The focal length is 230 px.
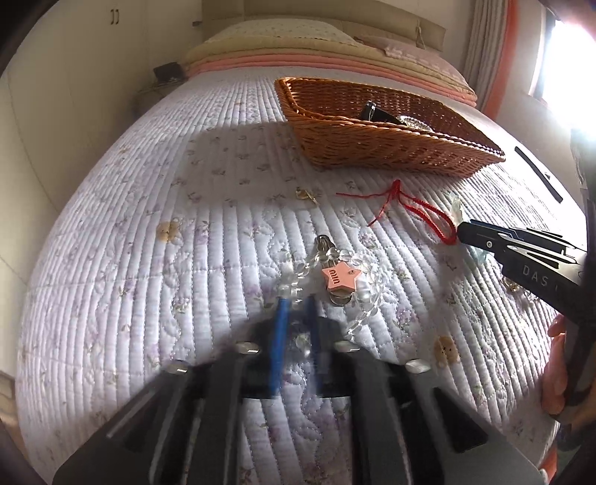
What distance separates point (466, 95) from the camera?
942 mm

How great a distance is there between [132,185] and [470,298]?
328mm

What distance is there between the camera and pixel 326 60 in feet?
2.655

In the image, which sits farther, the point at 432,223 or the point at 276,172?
the point at 276,172

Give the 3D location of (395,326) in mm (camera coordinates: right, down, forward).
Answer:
(57, 46, 120)

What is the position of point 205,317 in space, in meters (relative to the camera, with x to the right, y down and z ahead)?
(-0.053, 0.040, 0.118)

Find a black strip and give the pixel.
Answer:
[538,174]

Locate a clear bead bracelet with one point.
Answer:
[367, 295]

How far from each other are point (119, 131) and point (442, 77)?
199.6 cm

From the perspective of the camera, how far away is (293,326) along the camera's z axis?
0.118m

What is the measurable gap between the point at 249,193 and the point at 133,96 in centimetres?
170.0

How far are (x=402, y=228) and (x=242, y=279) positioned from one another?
12.9 cm

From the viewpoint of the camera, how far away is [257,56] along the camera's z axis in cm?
75.4

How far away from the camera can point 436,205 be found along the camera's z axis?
0.195 m

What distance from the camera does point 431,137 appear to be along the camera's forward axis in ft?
0.530

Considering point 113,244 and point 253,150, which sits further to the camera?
point 253,150

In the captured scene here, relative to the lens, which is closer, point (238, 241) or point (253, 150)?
point (238, 241)

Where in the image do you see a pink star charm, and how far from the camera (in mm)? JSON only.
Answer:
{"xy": [341, 278], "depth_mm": 127}

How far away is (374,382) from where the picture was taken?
2.41 inches

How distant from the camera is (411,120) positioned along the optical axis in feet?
0.827
